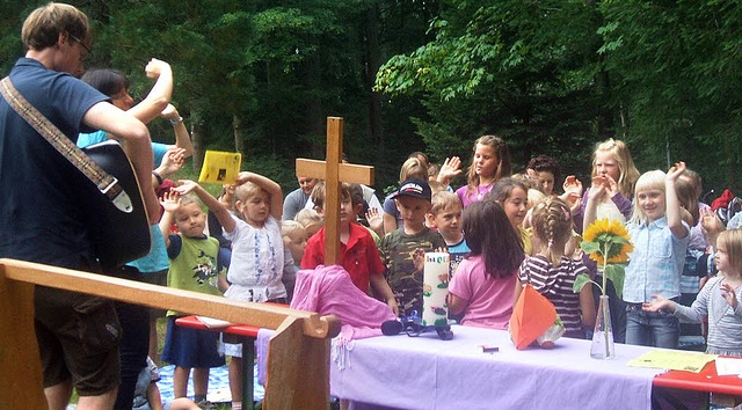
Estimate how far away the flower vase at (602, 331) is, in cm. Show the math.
Edge pixels: (602, 295), (602, 359)
Real span ≈ 26.9 cm
Span in pixels = 359 − 295 = 64 px
Focal length ≈ 990 px
Depth = focal length × real span ÷ span in pixels = 990 × 26.9 ÷ 64 = 416.1 cm
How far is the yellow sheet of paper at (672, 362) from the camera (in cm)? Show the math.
Edge pixels: (629, 364), (715, 356)
Real span ≈ 35.7 cm
Span in pixels = √((715 − 629)² + (364 − 356)²) = 86 px
Depth = focal length × real span ÷ span in pixels = 990 × 35.7 ÷ 86 = 411.0 cm
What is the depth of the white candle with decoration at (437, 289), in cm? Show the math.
Edge pixels: (436, 251), (434, 325)
Real span ≈ 33.9 cm
Span in pixels = √((436 − 434)² + (325 − 251)²) = 74 px
Depth = focal length × real span ÷ span in pixels = 990 × 33.9 ÷ 74 = 453.5 cm
